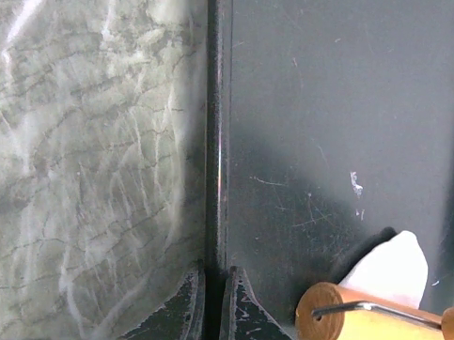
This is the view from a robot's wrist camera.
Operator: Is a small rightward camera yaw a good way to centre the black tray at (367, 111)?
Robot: Yes.
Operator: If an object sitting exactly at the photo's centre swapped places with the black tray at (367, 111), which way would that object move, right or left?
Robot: Right.
